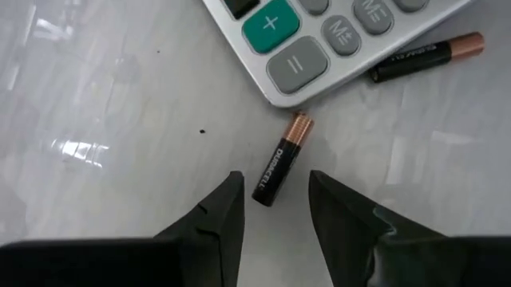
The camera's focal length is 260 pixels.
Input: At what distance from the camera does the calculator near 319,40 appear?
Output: I'd say 4.3in.
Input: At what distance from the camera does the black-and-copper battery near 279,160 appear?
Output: I'd say 4.5in.
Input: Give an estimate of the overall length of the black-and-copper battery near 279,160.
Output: around 1.7in
